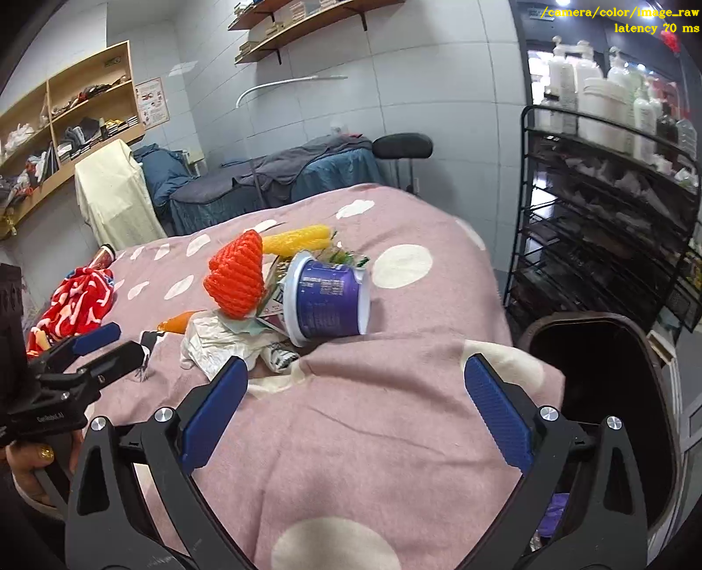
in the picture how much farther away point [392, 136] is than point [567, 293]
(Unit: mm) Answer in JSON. {"result_mm": 632}
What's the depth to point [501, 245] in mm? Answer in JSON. {"result_mm": 1257}
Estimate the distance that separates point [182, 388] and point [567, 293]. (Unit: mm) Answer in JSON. {"result_mm": 804}
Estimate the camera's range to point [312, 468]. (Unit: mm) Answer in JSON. {"result_mm": 131}
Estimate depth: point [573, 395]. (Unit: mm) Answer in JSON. {"result_mm": 312}
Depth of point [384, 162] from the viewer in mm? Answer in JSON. {"result_mm": 1299}
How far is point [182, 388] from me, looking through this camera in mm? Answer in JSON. {"result_mm": 202}
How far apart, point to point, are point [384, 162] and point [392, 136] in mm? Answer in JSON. {"result_mm": 151}
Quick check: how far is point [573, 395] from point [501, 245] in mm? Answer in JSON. {"result_mm": 1094}
